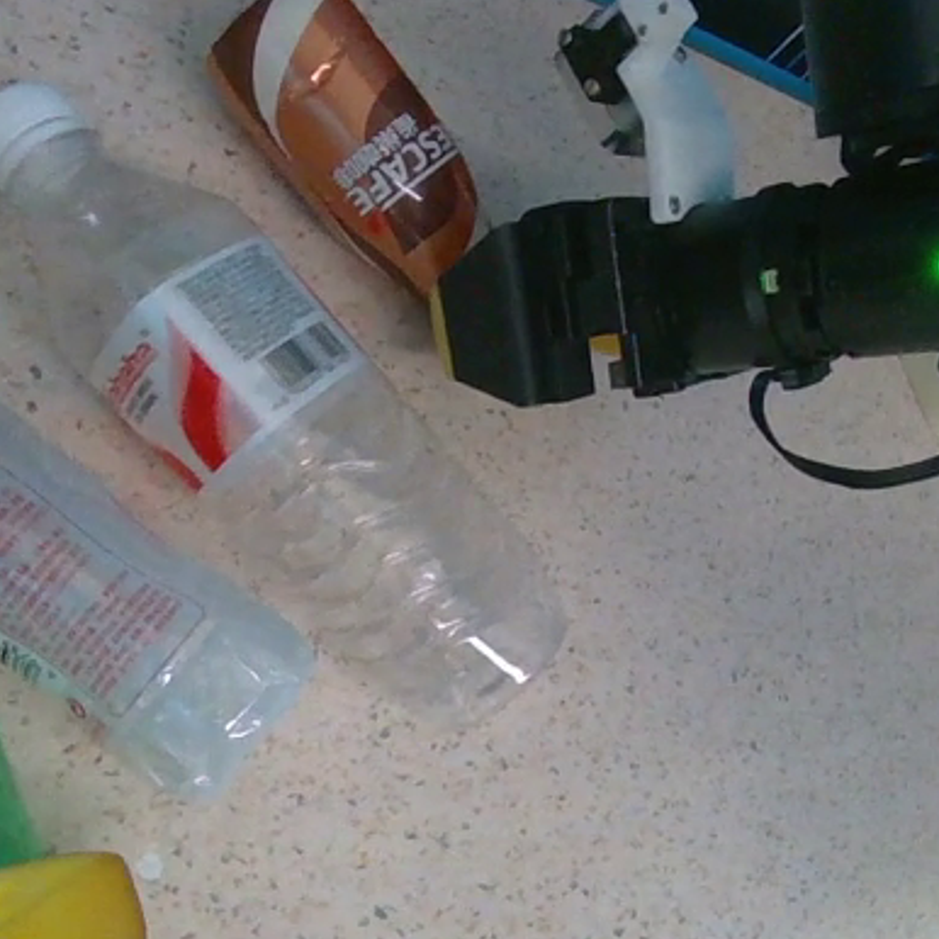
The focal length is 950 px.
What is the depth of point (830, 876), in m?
0.430
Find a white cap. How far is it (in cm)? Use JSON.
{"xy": [15, 117], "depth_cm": 26.8}
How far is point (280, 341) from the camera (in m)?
0.272
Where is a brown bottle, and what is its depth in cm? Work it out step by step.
Pixel: (302, 69)
Edges: (292, 183), (418, 92)
Apparent span = √((418 - 292)² + (183 - 92)²) = 155 px
Real span ≈ 5.5 cm
Distance from the camera = focal length × real span / apparent span = 950 × 5.5 / 155 = 33.7 cm
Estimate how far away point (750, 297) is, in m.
0.291
